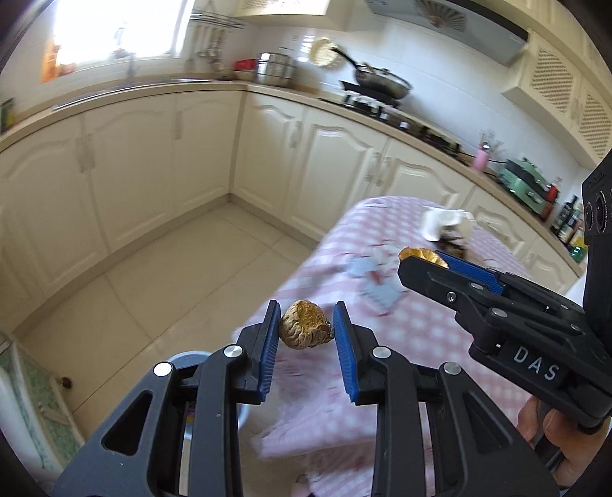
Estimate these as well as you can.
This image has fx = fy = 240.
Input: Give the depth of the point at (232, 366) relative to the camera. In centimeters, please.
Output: about 7.0 cm
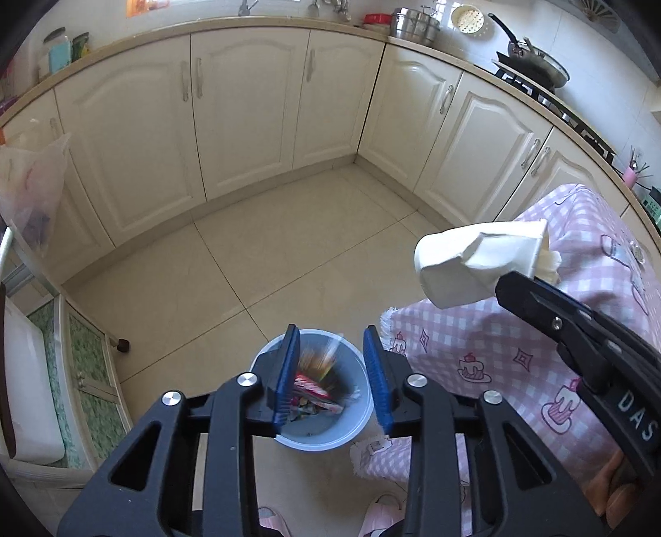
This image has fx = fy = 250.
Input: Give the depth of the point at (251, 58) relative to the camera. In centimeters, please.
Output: about 58.7 cm
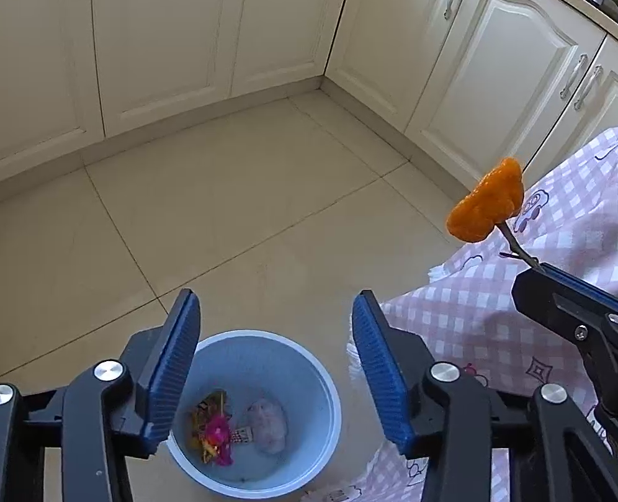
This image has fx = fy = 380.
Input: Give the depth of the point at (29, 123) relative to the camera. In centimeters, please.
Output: about 71.0 cm
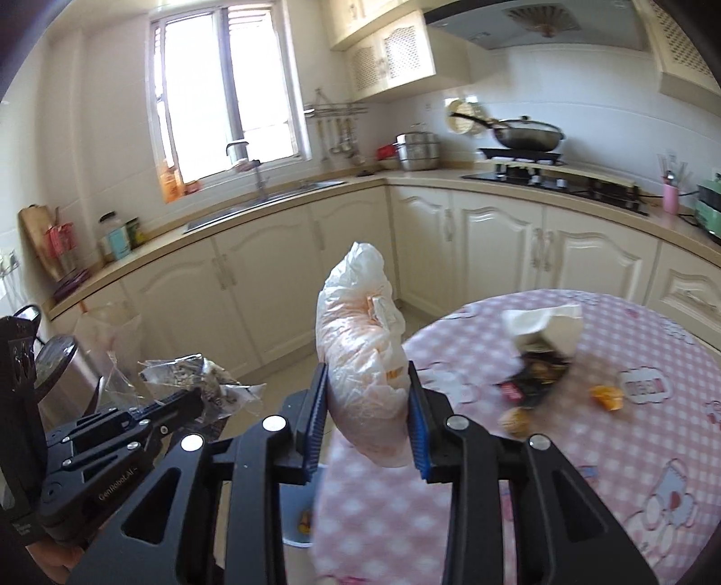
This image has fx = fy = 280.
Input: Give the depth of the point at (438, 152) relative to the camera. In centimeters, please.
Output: about 145.8 cm
